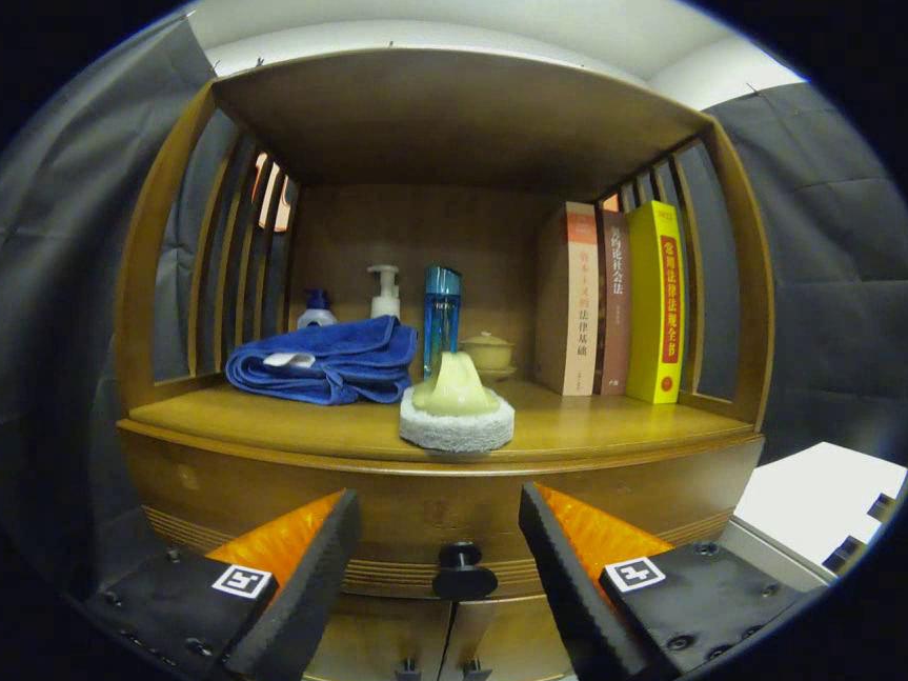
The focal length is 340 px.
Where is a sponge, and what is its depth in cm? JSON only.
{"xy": [440, 432], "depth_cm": 19.9}
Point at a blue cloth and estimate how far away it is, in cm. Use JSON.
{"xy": [361, 351], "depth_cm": 32.4}
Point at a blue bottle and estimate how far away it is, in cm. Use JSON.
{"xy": [440, 279], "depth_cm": 48.0}
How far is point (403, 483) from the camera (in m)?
0.19
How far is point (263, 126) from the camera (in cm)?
30.7
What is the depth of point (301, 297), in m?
0.54
